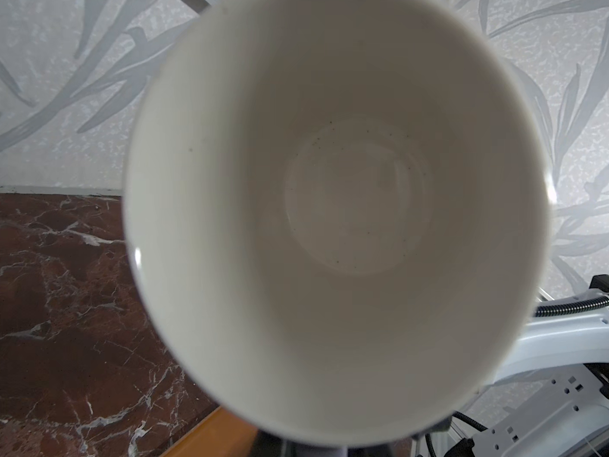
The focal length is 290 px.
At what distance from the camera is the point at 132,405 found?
351 millimetres

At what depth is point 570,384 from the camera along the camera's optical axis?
1.152 ft

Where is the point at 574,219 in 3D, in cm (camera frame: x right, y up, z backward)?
(59.6, 2.0, -59.9)

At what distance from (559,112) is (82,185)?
98.5 cm

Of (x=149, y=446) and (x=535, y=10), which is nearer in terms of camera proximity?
(x=149, y=446)

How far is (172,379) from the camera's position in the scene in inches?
15.68

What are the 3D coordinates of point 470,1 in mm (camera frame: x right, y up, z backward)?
(400, 512, -652)

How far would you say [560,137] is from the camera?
0.597m

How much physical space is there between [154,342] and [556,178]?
83.0cm

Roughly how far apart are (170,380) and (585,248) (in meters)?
0.824

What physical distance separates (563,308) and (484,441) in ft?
0.786

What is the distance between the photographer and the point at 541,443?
364 millimetres

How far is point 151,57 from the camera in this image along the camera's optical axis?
1.637ft

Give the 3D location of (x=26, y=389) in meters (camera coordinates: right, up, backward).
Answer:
(-0.270, -0.146, -0.308)

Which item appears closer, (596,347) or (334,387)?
(334,387)

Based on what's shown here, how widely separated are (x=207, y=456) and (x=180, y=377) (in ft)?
0.313

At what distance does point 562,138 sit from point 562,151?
0.090 feet

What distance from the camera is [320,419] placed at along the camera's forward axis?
63 millimetres

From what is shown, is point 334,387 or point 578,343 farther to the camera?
point 578,343

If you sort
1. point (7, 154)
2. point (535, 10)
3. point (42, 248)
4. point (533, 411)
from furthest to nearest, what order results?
1. point (535, 10)
2. point (7, 154)
3. point (42, 248)
4. point (533, 411)

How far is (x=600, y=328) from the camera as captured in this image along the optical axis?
27.7 centimetres

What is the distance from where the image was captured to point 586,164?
582 millimetres

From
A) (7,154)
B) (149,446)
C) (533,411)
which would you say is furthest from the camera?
(7,154)
